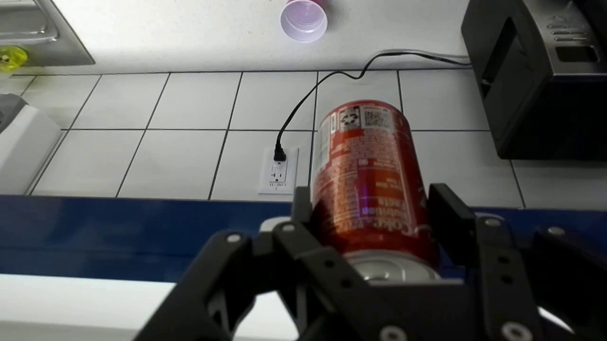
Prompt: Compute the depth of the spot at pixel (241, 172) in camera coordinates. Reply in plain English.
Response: 739 mm.

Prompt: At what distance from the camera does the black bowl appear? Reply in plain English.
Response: I can't answer that: there isn't a black bowl in the photo.

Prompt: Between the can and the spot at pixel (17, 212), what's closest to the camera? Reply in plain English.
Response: the can

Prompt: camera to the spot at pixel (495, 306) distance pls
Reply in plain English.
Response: Its depth is about 76 mm.

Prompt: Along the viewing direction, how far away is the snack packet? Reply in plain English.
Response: I can't find the snack packet in this picture.

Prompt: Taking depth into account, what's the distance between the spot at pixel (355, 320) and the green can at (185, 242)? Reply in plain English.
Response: I don't see any green can in this image.

